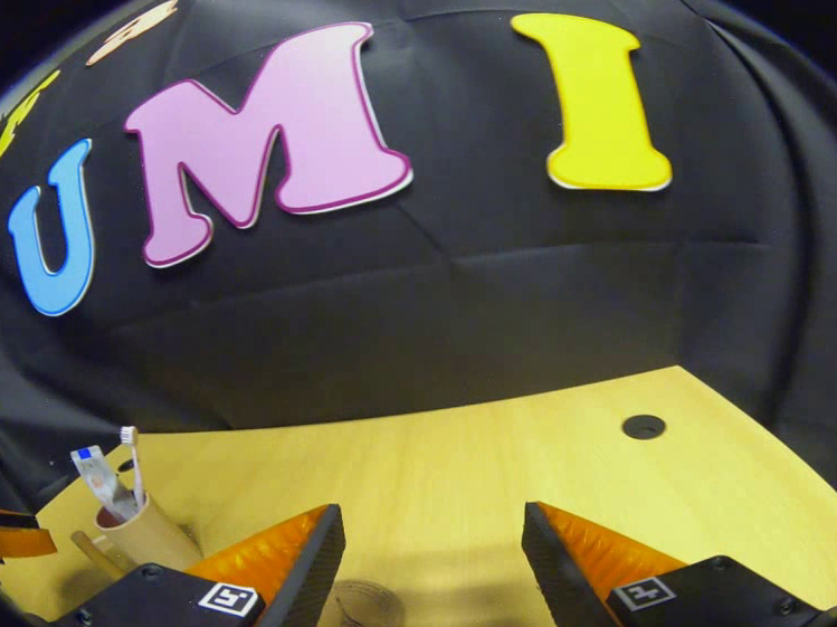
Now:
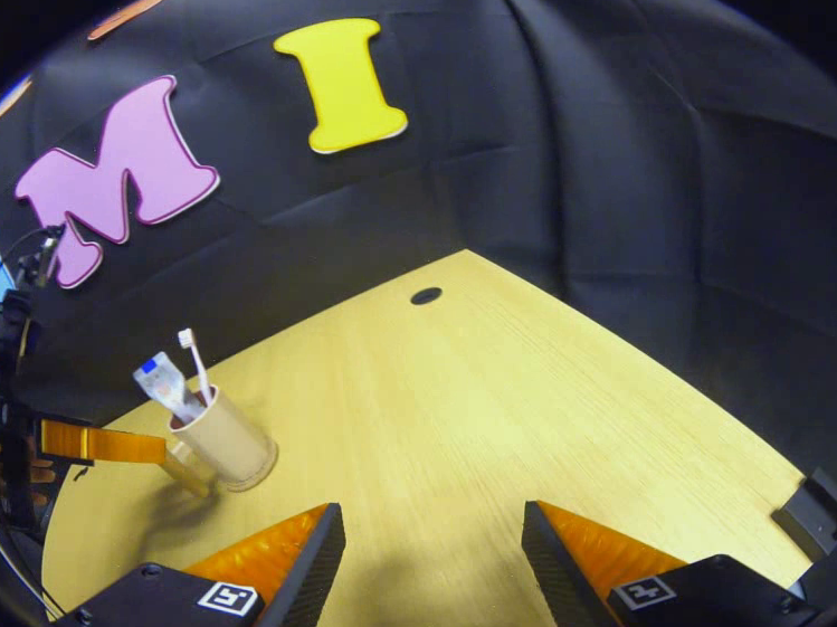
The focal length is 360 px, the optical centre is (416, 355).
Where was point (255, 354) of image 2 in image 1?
[386, 429]
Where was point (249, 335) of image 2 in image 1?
[384, 407]
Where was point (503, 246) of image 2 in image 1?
[724, 369]
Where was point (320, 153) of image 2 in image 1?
[557, 184]
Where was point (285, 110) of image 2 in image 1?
[519, 110]
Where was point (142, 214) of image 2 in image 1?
[285, 195]
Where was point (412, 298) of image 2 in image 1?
[625, 425]
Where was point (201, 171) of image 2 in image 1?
[388, 157]
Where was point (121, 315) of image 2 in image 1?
[214, 328]
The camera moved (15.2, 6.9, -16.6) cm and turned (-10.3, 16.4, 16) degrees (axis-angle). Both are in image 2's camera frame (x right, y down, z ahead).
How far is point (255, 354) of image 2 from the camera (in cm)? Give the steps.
Same point in image 1: (386, 429)
Lens distortion: too large to triangulate
Depth ≈ 62.5 cm
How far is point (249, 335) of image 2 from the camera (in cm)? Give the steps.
Same point in image 1: (384, 407)
Lens distortion: too large to triangulate
Depth ≈ 65.7 cm
